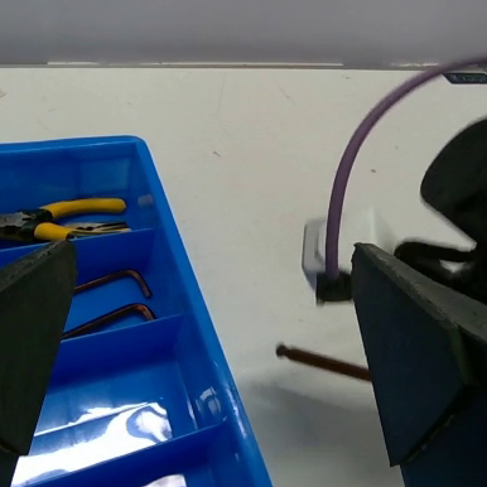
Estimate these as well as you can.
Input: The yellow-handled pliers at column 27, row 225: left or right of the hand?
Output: Left
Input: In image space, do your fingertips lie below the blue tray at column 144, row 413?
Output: No
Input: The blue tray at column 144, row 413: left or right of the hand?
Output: Left
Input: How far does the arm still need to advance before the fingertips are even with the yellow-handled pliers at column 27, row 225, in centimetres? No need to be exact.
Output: 17 centimetres
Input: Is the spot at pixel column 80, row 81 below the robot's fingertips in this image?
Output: No
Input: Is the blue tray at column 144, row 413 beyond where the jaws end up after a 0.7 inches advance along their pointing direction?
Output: Yes
